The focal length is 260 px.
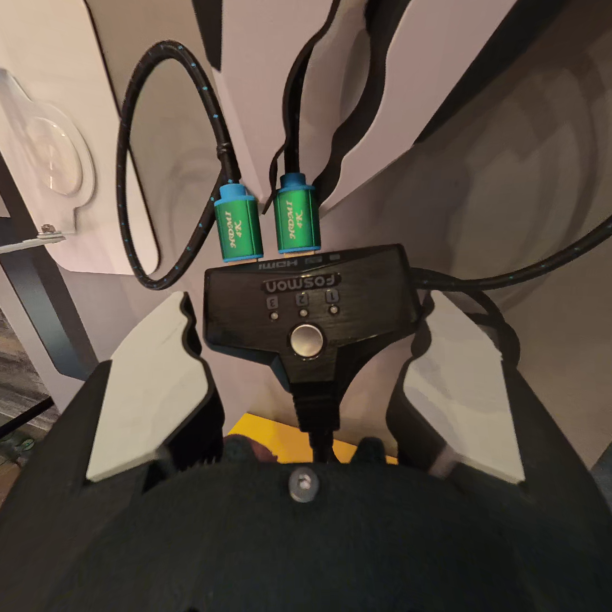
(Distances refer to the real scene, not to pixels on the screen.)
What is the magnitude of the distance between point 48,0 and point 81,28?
1.19 inches

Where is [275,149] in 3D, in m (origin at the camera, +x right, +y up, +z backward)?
(-0.011, 0.056, -0.091)

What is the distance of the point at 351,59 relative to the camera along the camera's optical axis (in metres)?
0.155

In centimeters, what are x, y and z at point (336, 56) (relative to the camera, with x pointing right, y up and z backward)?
(1.8, 15.2, -15.6)

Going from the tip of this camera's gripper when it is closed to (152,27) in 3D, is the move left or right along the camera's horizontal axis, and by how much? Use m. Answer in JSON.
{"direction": "left", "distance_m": 0.108}

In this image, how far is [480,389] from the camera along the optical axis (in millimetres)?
72

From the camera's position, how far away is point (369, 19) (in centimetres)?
8.6

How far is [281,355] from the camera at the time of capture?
113mm

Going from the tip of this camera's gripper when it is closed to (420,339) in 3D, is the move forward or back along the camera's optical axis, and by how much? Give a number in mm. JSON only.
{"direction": "back", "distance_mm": 46}

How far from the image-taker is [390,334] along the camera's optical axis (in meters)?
0.109

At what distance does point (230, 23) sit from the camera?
0.063m

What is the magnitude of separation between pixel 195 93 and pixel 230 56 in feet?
0.534

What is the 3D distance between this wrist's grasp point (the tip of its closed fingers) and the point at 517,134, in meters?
0.148

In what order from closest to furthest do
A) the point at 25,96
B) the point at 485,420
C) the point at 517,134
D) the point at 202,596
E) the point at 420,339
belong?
the point at 202,596
the point at 485,420
the point at 420,339
the point at 517,134
the point at 25,96

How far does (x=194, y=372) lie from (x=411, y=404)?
62 millimetres

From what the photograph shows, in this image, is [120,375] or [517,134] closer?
[120,375]

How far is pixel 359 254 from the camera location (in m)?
0.109

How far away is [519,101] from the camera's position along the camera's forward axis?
0.140 meters

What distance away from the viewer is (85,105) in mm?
216

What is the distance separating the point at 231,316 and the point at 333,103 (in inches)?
6.05

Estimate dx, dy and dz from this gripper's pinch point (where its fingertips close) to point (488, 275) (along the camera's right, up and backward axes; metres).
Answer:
(0.127, 0.011, -0.036)

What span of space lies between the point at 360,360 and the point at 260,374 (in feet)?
0.643

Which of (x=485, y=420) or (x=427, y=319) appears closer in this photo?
(x=485, y=420)

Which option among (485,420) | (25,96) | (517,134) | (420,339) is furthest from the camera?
(25,96)

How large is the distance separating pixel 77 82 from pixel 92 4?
5.4 cm

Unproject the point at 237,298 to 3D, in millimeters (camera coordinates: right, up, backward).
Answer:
(-31, 4, -115)
